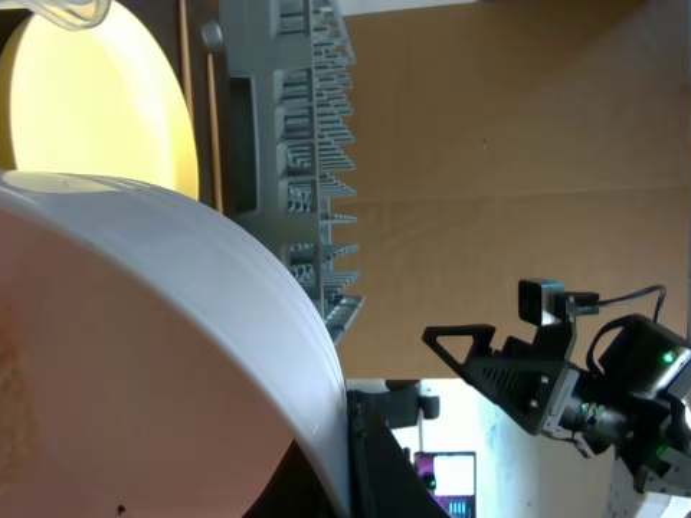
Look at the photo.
From the look of it, pixel (596, 166) is 97.3 centimetres from the camera.
Of pixel (596, 192) and pixel (278, 120), the more remote from the camera is pixel (596, 192).
The Euclidean distance from pixel (347, 310) to pixel (596, 166) measures 61.5 centimetres.
